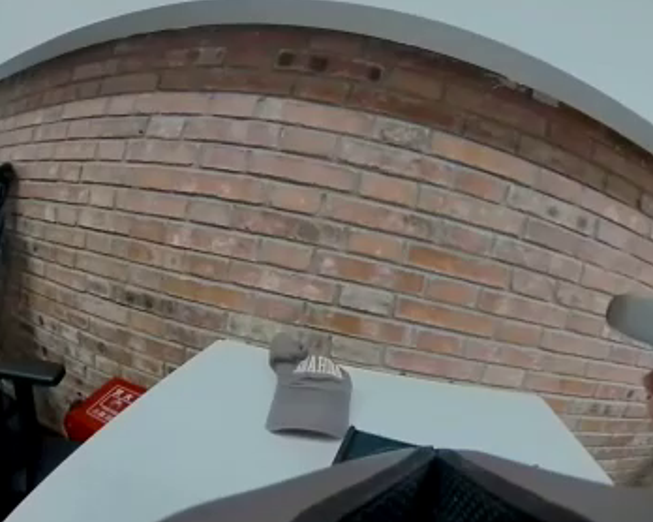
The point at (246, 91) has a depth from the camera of 62.8 centimeters.
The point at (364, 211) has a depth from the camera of 58.8 centimeters.
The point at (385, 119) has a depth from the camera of 56.4 centimeters.
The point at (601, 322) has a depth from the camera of 47.1 centimeters.
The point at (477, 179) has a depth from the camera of 52.8 centimeters.
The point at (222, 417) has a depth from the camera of 41.5 centimeters.
